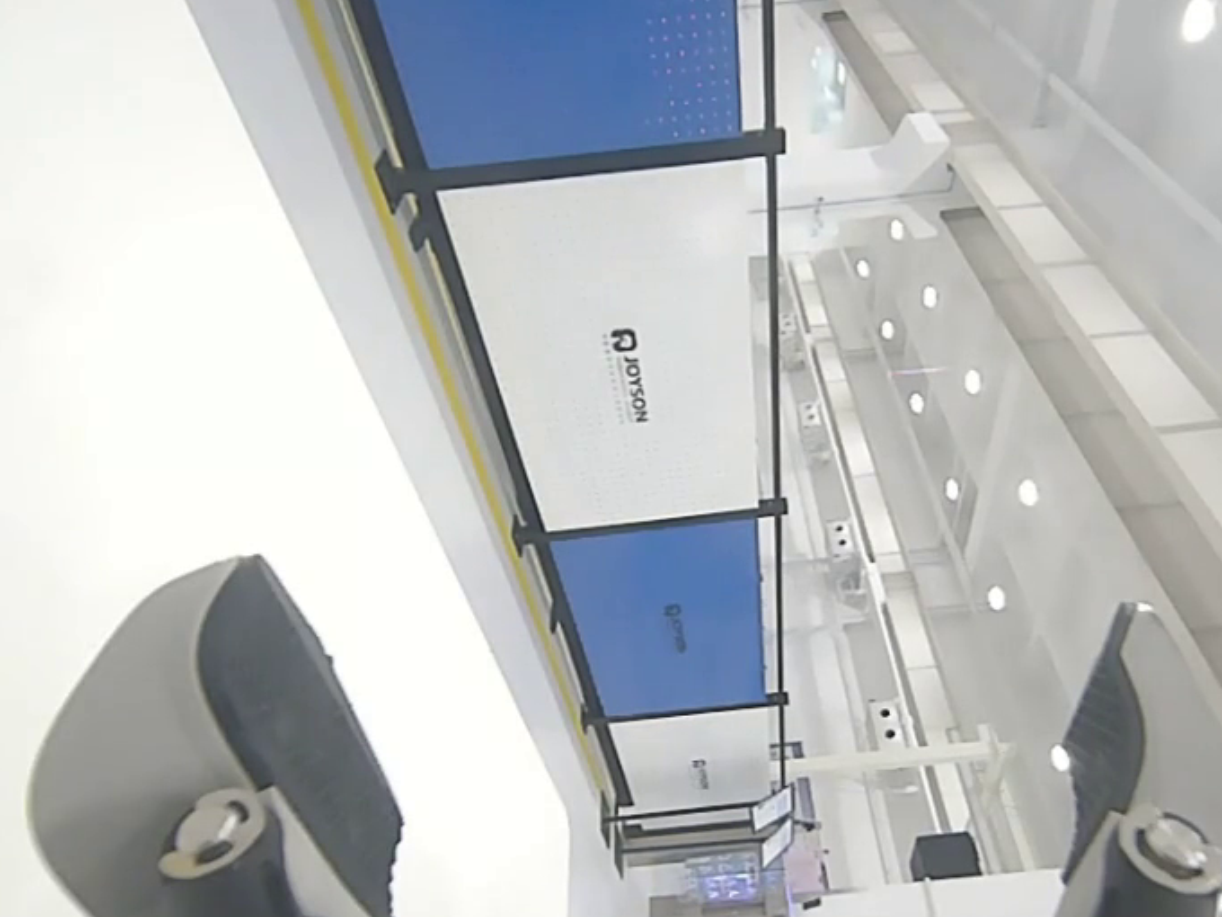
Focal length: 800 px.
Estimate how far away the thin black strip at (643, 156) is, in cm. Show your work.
Actual span ≈ 102.0 cm
Opposite edges: (402, 184), (785, 140)
Apparent span = √((785 − 402)² + (184 − 140)²) = 386 px
Distance from the camera = focal length × actual span ÷ apparent span = 800 × 102.0 ÷ 386 = 211.4 cm
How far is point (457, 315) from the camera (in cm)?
242.2
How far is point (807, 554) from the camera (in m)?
5.606
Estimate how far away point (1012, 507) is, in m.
5.265
